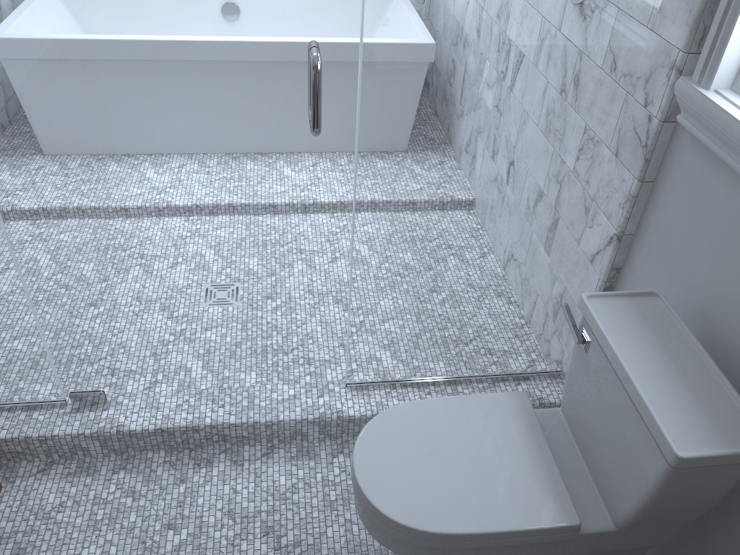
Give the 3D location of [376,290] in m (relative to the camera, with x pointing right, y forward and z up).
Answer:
(0.04, 3.81, -0.08)

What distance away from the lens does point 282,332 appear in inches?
136

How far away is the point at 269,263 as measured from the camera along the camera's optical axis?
3692mm

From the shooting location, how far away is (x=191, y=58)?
411cm

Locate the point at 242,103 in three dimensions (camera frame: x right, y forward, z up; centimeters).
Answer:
(-84, 423, 115)

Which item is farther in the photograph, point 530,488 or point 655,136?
point 655,136

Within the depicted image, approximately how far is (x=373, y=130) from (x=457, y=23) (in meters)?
1.11

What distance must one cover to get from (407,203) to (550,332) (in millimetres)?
1261

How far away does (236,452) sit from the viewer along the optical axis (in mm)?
1919

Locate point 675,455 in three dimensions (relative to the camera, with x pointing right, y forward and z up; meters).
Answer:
(0.53, 1.11, -0.31)

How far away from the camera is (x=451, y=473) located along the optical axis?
1.36 m

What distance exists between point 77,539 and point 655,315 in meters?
1.54

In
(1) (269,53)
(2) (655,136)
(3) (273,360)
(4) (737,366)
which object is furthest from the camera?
(1) (269,53)

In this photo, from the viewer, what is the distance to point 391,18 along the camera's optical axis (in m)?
4.97

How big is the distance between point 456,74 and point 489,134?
0.67 meters

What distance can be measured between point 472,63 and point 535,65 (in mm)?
581

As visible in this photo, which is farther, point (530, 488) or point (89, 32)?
point (89, 32)

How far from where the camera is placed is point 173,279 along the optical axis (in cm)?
353

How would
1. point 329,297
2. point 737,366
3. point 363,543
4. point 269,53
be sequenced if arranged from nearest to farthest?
point 737,366 → point 363,543 → point 329,297 → point 269,53

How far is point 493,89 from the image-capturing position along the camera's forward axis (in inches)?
173

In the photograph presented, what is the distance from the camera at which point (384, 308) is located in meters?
3.77

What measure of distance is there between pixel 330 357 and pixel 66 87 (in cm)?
243

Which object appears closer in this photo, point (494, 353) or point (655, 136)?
point (655, 136)
